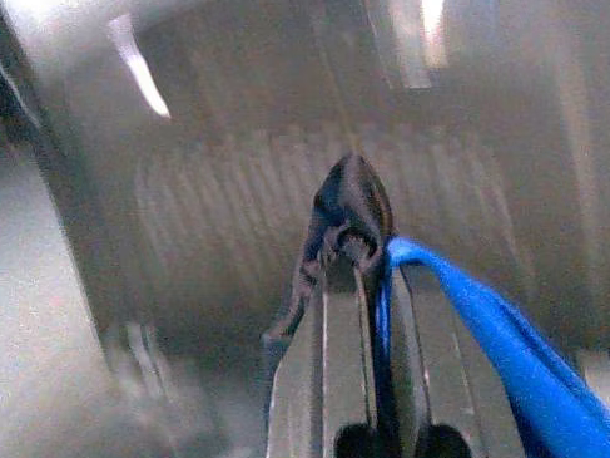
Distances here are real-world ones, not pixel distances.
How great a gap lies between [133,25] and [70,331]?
0.26 metres

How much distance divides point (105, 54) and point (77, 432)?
0.920 ft

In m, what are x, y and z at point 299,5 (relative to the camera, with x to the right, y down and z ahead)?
(-0.003, -0.122, 0.269)

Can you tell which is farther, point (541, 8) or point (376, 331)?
point (541, 8)

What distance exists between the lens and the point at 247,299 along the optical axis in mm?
383

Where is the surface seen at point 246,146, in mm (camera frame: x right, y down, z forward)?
(-38, -54, 329)

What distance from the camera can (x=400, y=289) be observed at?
0.290 ft

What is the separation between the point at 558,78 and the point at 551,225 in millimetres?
77

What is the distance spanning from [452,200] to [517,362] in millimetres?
205

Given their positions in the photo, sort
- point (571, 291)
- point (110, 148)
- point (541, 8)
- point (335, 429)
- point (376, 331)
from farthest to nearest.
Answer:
point (110, 148), point (571, 291), point (541, 8), point (376, 331), point (335, 429)

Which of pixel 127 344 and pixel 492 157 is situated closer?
pixel 492 157

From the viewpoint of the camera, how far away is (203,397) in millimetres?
399

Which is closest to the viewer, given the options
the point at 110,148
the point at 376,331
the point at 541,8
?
the point at 376,331

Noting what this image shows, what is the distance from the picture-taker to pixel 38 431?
0.38 meters

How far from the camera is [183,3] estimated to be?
0.30m

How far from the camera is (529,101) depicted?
23.8cm

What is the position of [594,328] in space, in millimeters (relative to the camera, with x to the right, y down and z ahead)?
(157, 54, 273)

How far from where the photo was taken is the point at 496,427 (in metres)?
0.07

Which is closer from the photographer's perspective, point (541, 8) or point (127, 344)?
point (541, 8)

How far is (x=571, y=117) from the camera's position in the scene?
232 millimetres

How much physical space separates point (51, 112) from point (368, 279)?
1.155ft

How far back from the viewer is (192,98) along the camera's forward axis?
1.073ft

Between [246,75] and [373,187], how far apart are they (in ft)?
0.71
